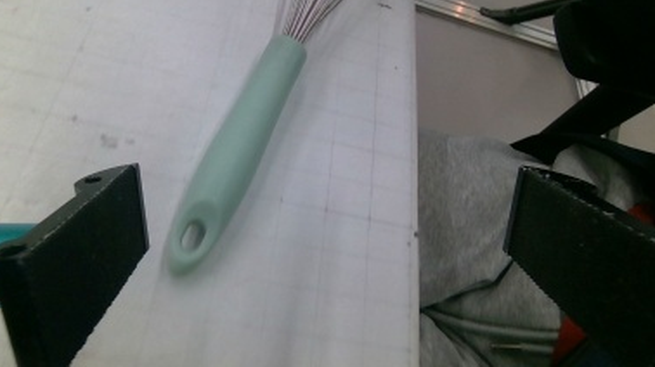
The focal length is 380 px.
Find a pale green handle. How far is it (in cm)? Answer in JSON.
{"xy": [224, 172], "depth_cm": 16.5}
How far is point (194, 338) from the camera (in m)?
0.157
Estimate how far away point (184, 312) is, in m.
0.160
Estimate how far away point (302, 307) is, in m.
0.171
